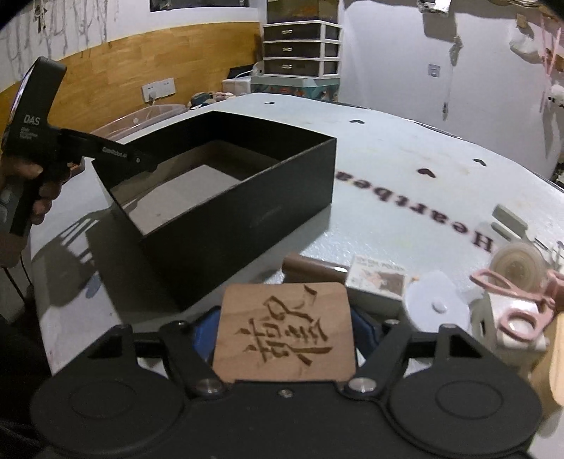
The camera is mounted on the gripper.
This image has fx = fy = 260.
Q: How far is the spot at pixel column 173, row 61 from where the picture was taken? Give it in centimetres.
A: The depth is 94.5 centimetres.
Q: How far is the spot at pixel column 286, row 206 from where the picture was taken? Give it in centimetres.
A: The depth is 20.1 centimetres.
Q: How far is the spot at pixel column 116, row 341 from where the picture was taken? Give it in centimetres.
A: The depth is 7.2 centimetres.
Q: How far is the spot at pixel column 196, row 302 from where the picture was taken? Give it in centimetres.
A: The depth is 17.5 centimetres.
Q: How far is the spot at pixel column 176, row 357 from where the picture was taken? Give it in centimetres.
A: The depth is 6.6 centimetres.
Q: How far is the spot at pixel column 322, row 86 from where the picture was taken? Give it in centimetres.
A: The depth is 105.4 centimetres.
